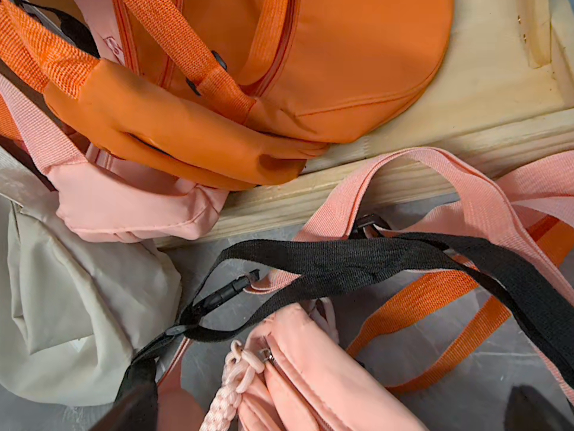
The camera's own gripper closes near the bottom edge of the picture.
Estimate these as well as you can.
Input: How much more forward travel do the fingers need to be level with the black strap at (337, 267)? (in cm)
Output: 16.9 cm.
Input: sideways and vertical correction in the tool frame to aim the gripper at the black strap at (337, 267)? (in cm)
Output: Right 0.3 cm, down 9.2 cm.
